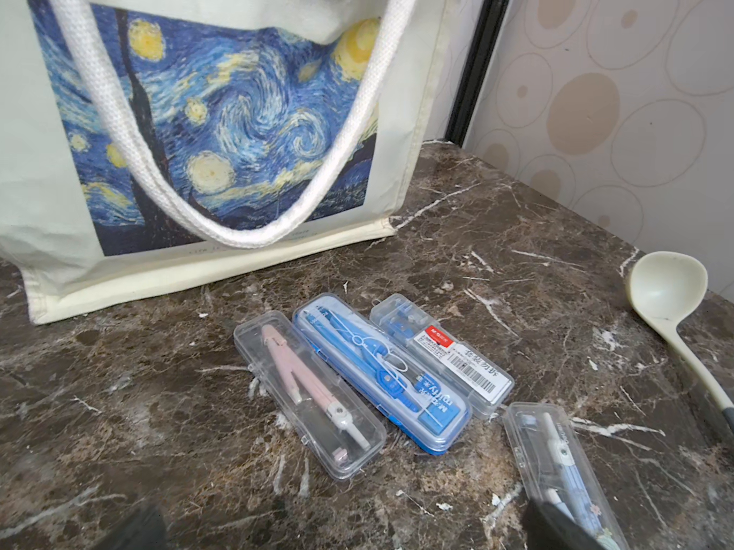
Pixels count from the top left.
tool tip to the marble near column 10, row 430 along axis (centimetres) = 11.0
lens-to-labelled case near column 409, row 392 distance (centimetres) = 26.3
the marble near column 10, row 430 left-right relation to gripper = left
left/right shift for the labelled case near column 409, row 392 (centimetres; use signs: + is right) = 4.9
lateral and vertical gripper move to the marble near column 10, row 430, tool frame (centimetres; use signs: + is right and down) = (-21.1, 7.3)
